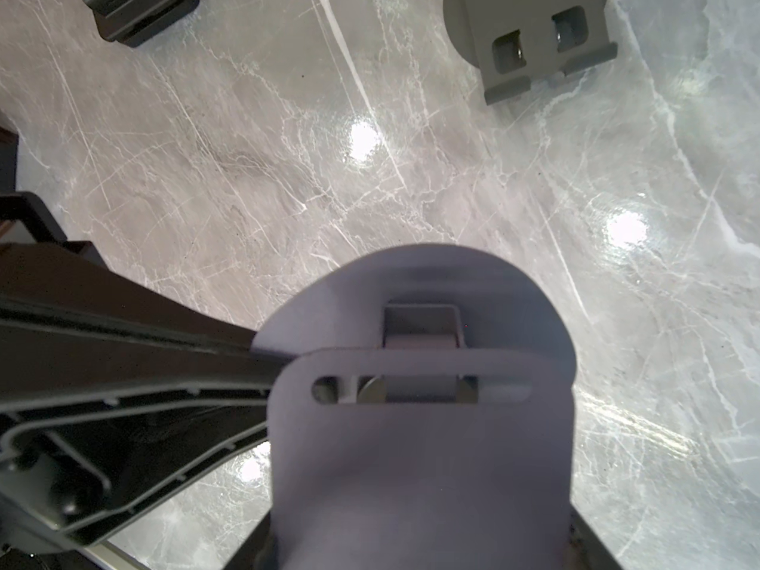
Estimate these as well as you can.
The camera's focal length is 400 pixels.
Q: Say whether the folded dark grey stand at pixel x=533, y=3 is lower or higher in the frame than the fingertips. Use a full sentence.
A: The folded dark grey stand at pixel x=533, y=3 is higher in the frame.
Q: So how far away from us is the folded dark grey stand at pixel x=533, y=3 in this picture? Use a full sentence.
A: As far as I can tell, the folded dark grey stand at pixel x=533, y=3 is 7.5 in from the camera.
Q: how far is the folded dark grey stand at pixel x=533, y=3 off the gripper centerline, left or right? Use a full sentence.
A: In the left-right direction, the folded dark grey stand at pixel x=533, y=3 is displaced from the claw by 2.0 in right.
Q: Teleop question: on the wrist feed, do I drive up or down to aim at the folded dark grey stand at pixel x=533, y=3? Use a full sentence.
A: To face the folded dark grey stand at pixel x=533, y=3 head-on, the arm should shift in its camera frame up.
